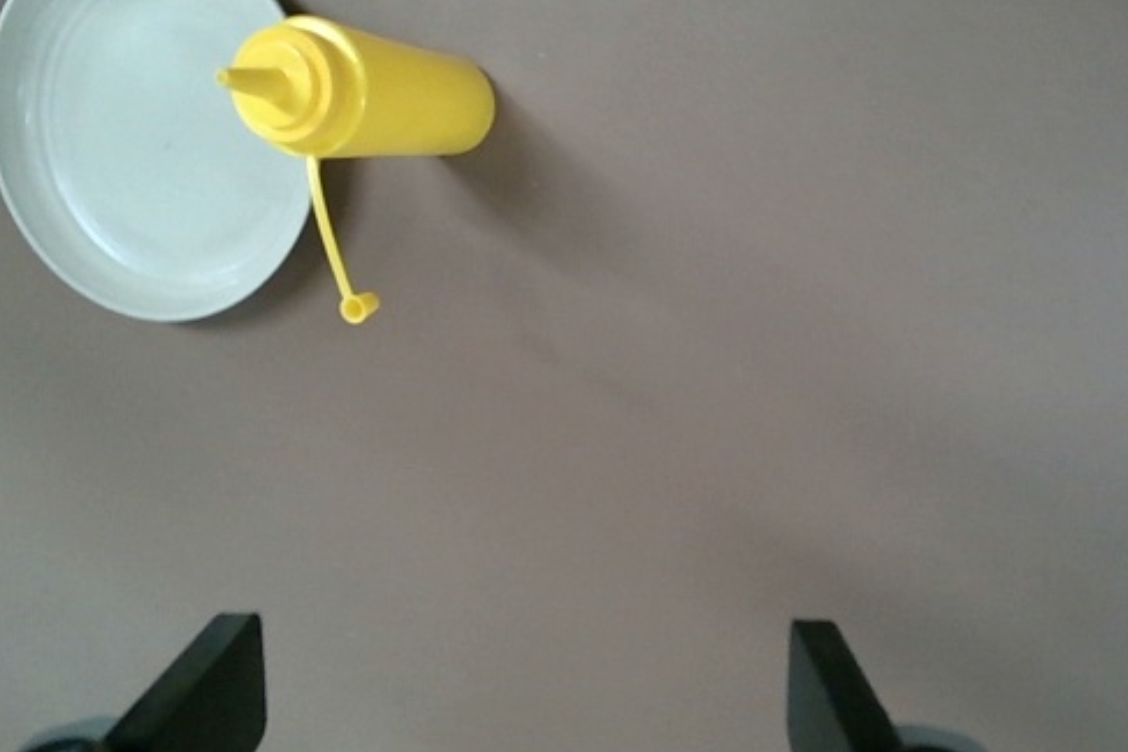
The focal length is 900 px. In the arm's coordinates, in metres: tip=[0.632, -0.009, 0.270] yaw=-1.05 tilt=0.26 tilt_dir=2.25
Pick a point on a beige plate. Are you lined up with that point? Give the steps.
Beige plate: pixel (98, 172)
Where the gripper would land: (707, 353)
Error right in the image ≈ -0.326 m
Error up in the image ≈ 0.087 m
Image right, in the arm's axes = (cos(yaw), sin(yaw)) = (cos(-1.05), sin(-1.05)) = (0.498, -0.867)
Image up, in the arm's axes = (-sin(yaw), cos(yaw)) = (0.867, 0.498)
Move = error right * image right + error up * image up = -0.326 * (0.498, -0.867) + 0.087 * (0.867, 0.498) = (-0.087, 0.326) m
Target = tip + move = (0.632, -0.009) + (-0.087, 0.326) = (0.545, 0.317) m
Distance to move = sqrt((-0.087)^2 + 0.326^2) = 0.337 m
Lined up (within 0.02 m)? 0.337 >= 0.02, so no
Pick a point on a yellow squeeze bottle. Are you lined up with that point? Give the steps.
Yellow squeeze bottle: pixel (370, 91)
Where the gripper would land: (707, 353)
Error right in the image ≈ -0.092 m
Error up in the image ≈ 0.111 m
Image right, in the arm's axes = (cos(yaw), sin(yaw)) = (cos(-1.05), sin(-1.05)) = (0.498, -0.867)
Image up, in the arm's axes = (-sin(yaw), cos(yaw)) = (0.867, 0.498)
Move = error right * image right + error up * image up = -0.092 * (0.498, -0.867) + 0.111 * (0.867, 0.498) = (0.050, 0.135) m
Target = tip + move = (0.632, -0.009) + (0.050, 0.135) = (0.682, 0.126) m
Distance to move = sqrt(0.050^2 + 0.135^2) = 0.144 m
Lined up (within 0.02 m)? 0.144 >= 0.02, so no
